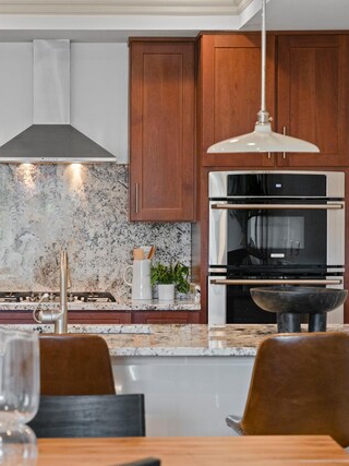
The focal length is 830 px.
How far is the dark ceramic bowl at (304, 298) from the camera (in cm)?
298.8
